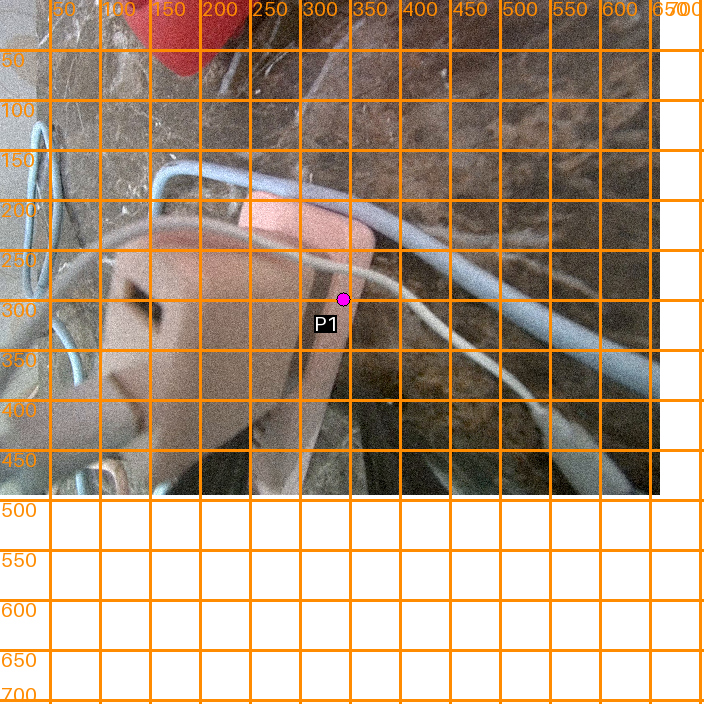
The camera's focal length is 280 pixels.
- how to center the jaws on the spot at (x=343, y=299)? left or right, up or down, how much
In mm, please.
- right: 11 mm and up: 33 mm
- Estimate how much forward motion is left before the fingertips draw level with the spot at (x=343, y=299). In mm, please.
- 10 mm
